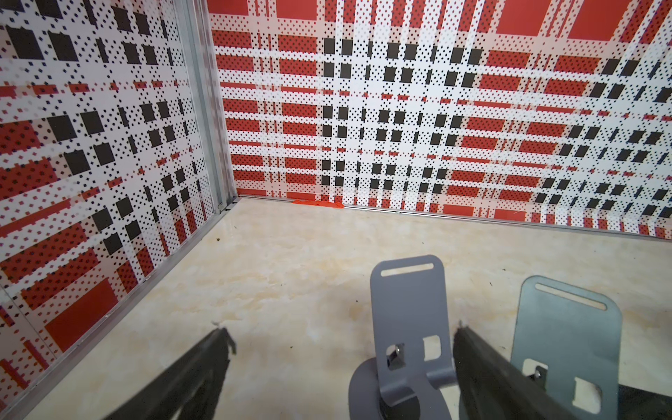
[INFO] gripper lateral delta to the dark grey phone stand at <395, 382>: Right by 3.7 centimetres.
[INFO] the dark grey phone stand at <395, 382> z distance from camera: 15.6 centimetres.
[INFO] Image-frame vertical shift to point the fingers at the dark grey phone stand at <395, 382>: Down.
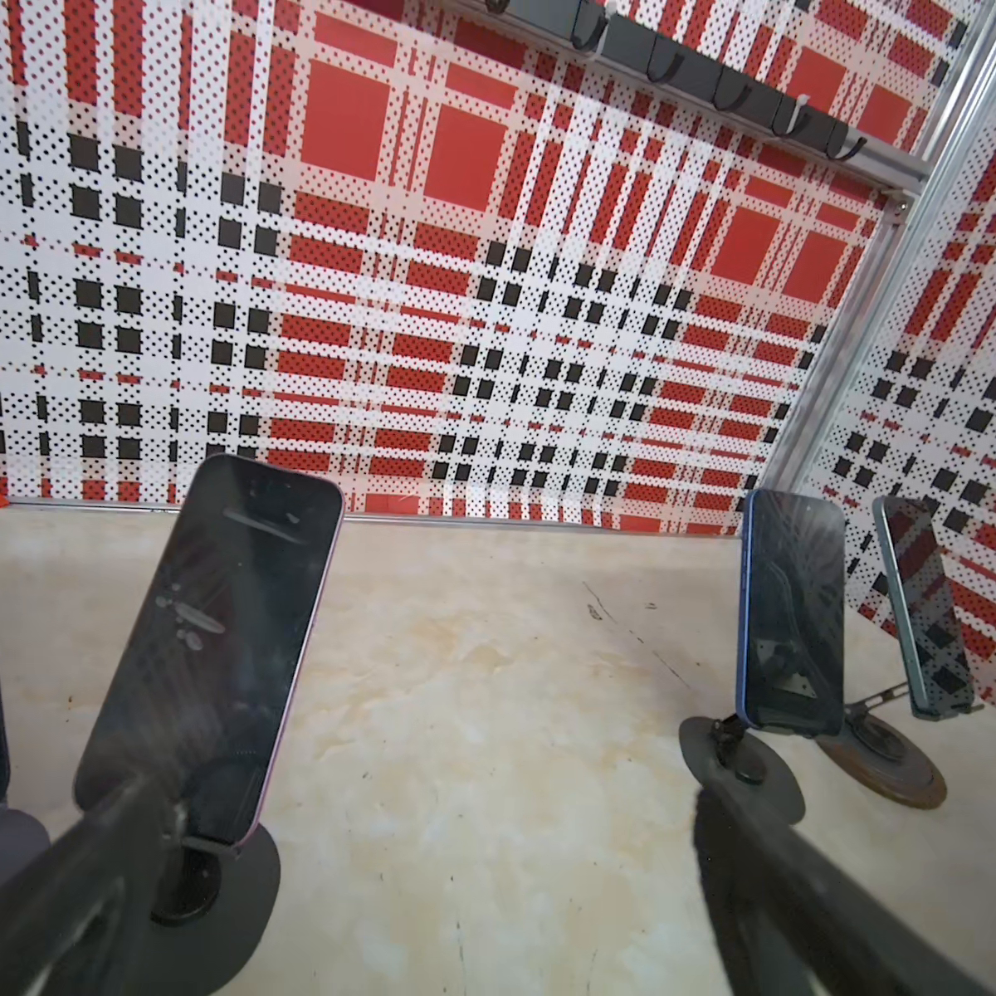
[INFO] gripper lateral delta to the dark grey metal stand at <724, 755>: Right by 21.3 centimetres.
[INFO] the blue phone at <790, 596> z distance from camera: 37.2 centimetres.
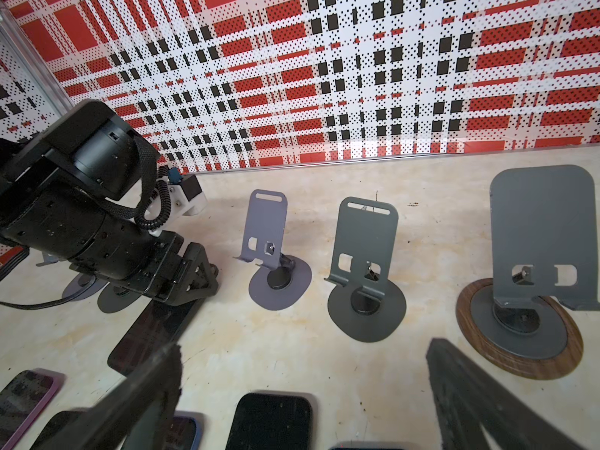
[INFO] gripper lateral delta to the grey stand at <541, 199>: Right by 18.0 centimetres.
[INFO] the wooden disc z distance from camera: 20.6 centimetres.
